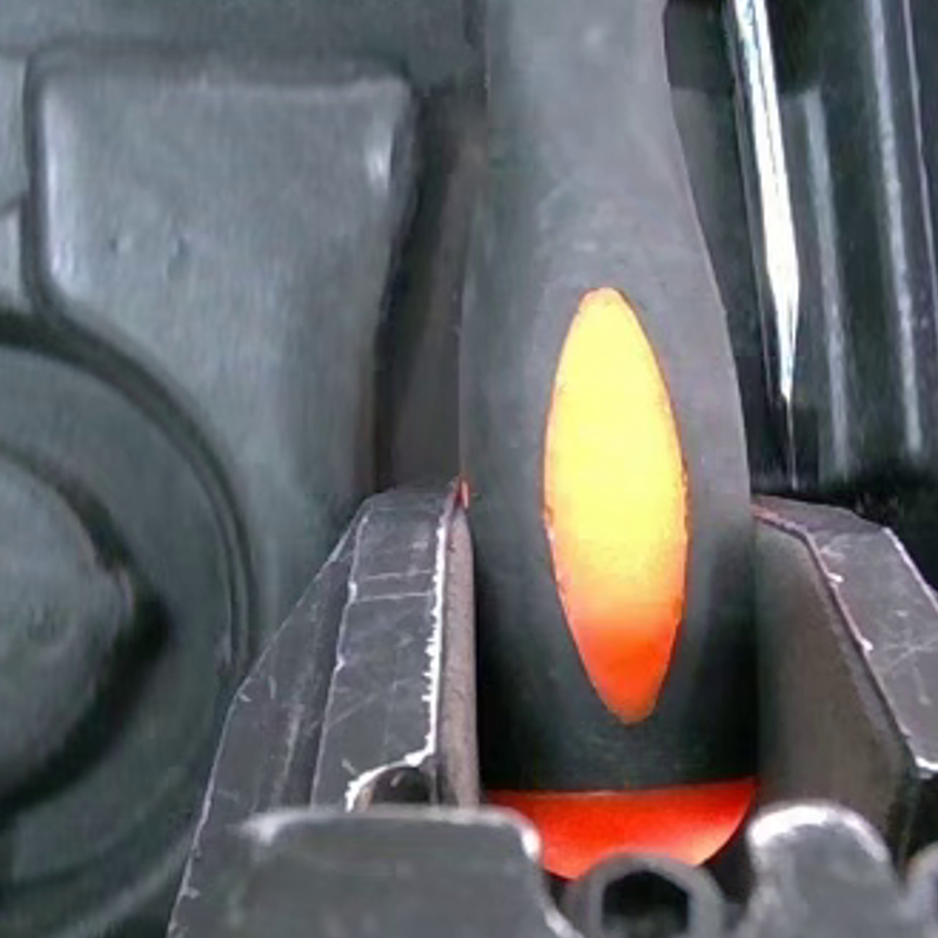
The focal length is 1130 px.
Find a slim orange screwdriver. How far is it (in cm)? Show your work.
Pixel: (605, 451)
Edges: (462, 347), (726, 332)
Size in the image = √((726 - 462)² + (347 - 332)²) = 264 px
True size ≈ 2.0 cm
Distance from the camera = focal length · true size / size in the image = 1130 · 2.0 / 264 = 8.6 cm
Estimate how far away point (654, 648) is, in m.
0.083
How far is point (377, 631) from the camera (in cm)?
7.1
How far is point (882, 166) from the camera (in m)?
0.121
